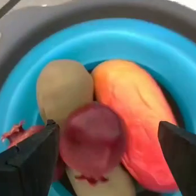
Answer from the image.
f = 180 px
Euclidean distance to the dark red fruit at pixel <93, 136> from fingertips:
0.01m.
